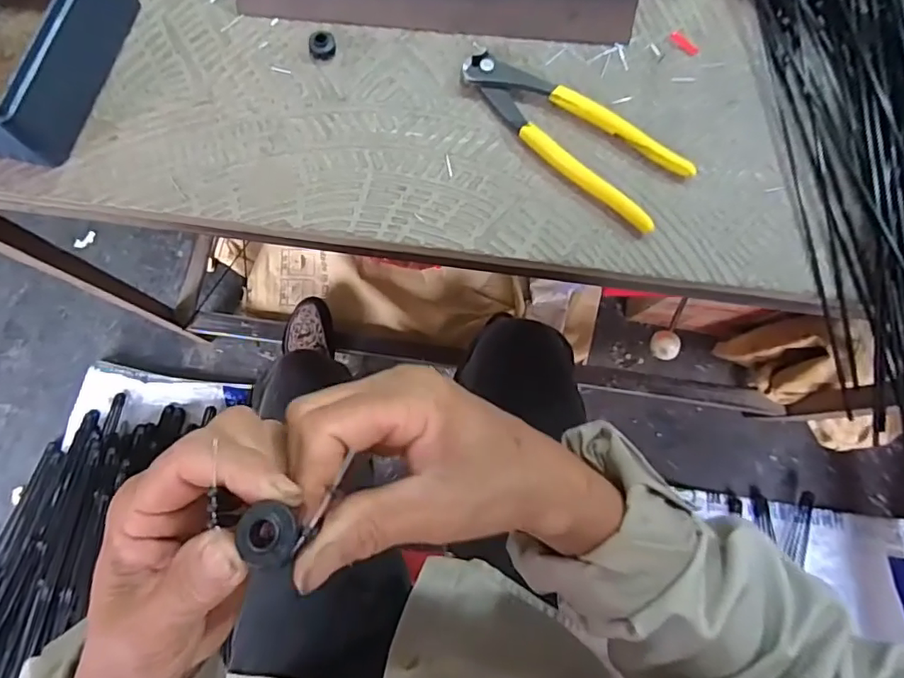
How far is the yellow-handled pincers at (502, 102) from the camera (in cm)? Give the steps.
Endpoints: (461, 80), (654, 223)
Actual size ~ 16.0 cm
Size in the image = sqrt((654 - 461)**2 + (223 - 80)**2) = 240 px
Focal length ~ 550 px
Depth = focal length * actual size / size in the image = 550 * 16.0 / 240 = 36.7 cm
